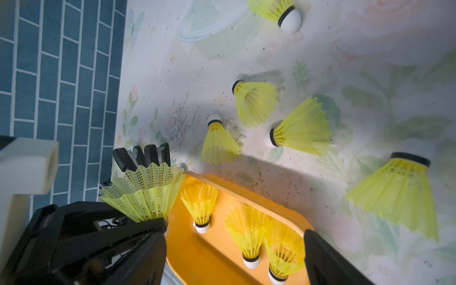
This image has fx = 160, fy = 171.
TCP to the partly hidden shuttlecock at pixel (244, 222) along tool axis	0.098 metres
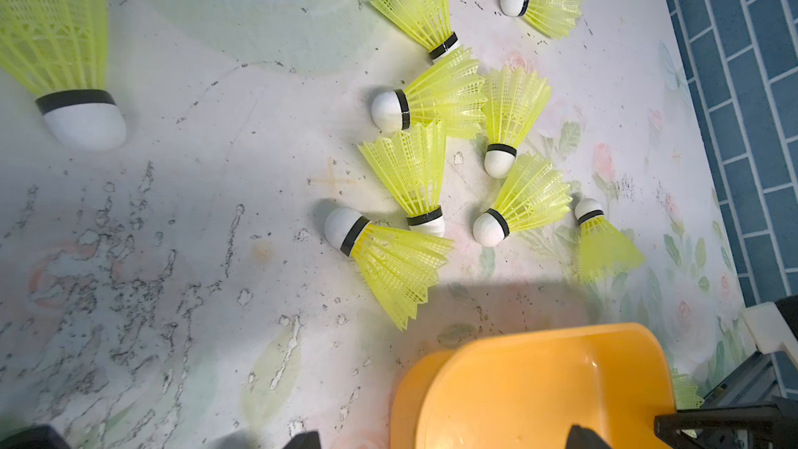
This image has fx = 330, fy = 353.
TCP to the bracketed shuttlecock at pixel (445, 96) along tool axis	0.201 metres
